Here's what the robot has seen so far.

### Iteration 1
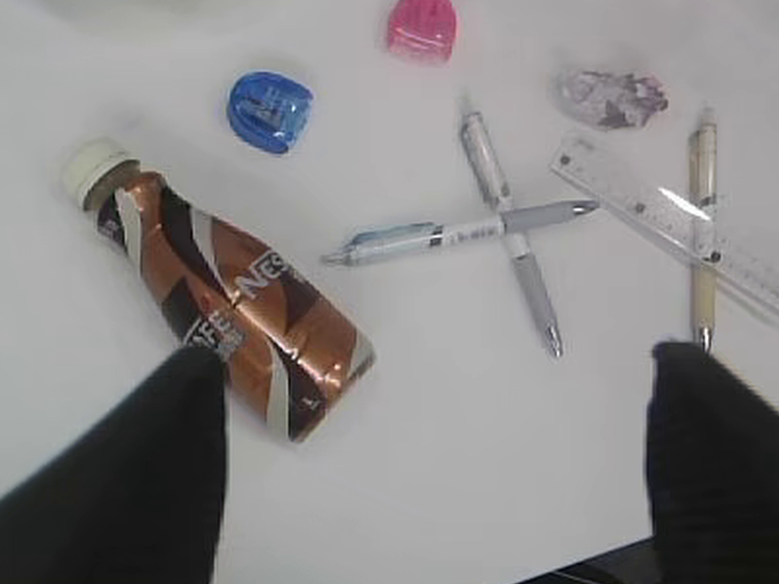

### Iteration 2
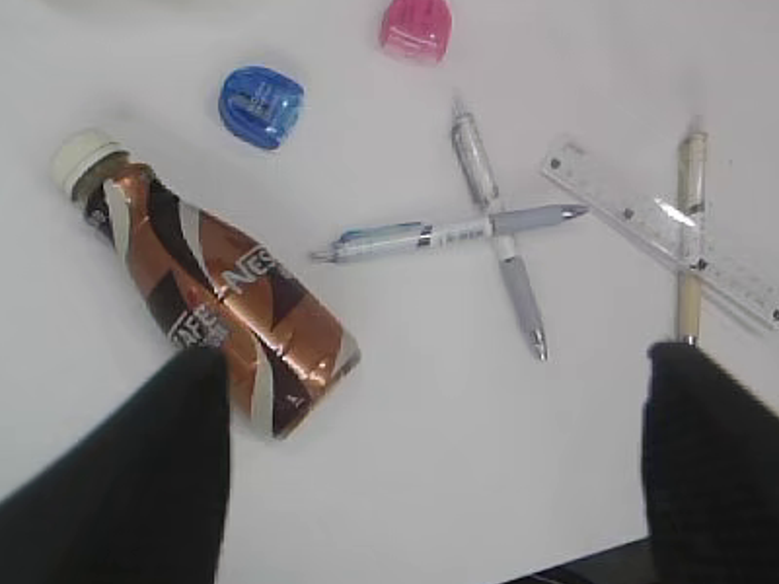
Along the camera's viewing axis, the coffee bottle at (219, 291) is 41.3 cm out.
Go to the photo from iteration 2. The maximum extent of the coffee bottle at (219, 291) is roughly 16.4 cm.
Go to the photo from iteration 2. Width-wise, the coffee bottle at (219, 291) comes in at 5.3 cm.
